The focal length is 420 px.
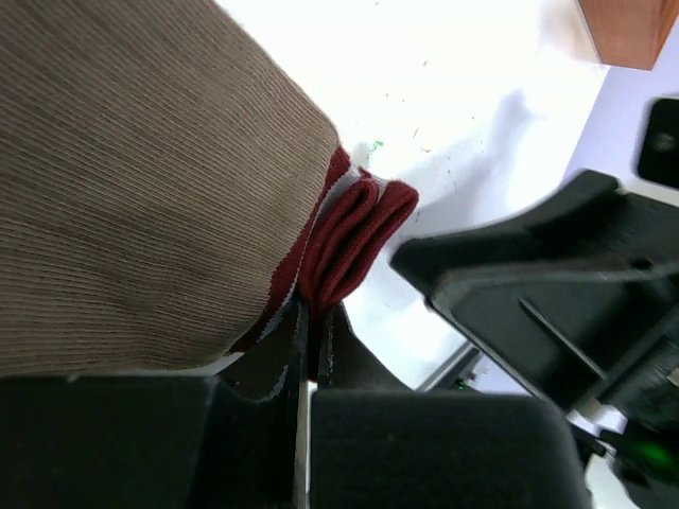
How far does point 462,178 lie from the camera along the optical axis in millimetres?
254

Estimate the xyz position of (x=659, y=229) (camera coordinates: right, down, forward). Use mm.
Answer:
(131, -11, 167)

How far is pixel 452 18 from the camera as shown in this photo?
0.547 ft

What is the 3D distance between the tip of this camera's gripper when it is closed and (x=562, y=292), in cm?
9.0

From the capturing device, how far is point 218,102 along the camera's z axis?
3.69 inches

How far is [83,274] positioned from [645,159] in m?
0.253

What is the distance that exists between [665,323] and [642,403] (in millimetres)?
88

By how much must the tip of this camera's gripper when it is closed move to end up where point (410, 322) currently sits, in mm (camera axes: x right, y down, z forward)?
(56, 28, 139)

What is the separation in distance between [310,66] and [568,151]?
19.95 inches

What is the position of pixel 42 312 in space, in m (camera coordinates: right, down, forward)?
(-0.054, 0.010, 0.075)

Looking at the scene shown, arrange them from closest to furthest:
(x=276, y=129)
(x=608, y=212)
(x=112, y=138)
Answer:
(x=112, y=138) → (x=276, y=129) → (x=608, y=212)

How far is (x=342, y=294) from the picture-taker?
0.447 feet

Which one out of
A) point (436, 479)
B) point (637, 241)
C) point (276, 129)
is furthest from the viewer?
point (637, 241)

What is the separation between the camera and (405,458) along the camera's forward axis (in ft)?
0.100

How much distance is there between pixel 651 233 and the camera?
167mm

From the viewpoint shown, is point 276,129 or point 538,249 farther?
point 538,249

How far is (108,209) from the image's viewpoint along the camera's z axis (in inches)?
3.17

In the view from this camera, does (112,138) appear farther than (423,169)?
No

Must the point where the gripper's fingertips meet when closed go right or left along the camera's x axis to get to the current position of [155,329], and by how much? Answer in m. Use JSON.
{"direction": "left", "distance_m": 0.038}

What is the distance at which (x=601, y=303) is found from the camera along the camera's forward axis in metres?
0.161

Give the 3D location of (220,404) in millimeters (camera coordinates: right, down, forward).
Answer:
(-11, 14, 39)

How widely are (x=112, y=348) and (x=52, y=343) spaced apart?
0.046ft

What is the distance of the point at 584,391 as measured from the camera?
6.32 inches

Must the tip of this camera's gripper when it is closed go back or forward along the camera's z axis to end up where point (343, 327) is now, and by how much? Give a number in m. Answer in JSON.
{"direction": "back", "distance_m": 0.038}

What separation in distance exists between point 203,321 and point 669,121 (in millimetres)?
230

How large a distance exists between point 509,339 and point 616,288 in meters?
0.049

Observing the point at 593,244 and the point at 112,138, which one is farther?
the point at 593,244
